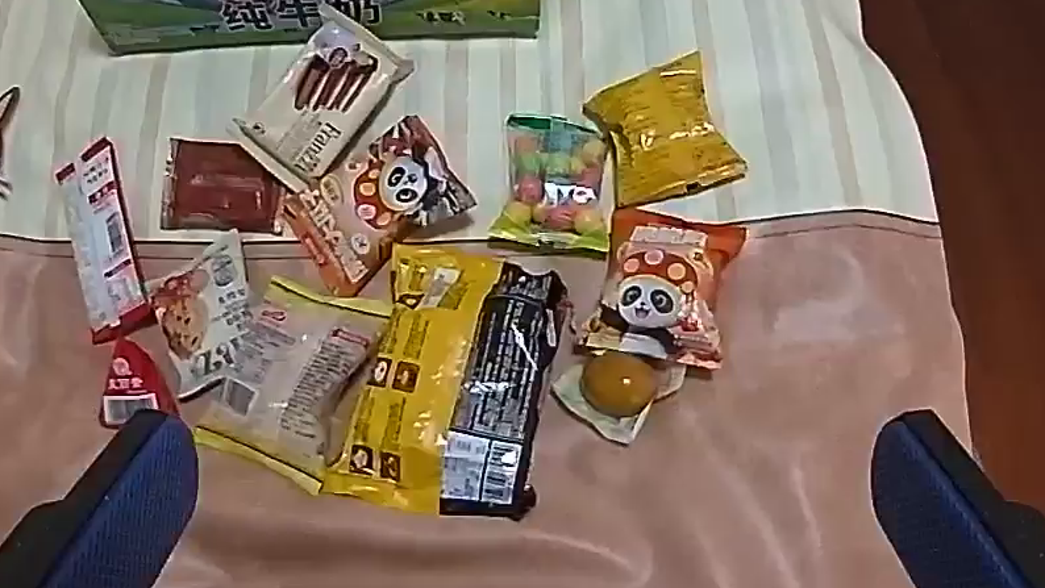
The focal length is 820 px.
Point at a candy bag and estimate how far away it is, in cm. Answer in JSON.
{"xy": [552, 176], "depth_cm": 51.5}
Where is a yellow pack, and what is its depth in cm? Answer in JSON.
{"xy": [412, 388], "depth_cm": 44.4}
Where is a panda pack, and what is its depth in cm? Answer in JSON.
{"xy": [661, 295], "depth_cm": 46.4}
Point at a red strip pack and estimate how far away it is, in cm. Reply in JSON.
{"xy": [103, 259], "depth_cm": 49.6}
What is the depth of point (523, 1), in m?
0.528
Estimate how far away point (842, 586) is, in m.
0.391
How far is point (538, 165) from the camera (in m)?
0.518
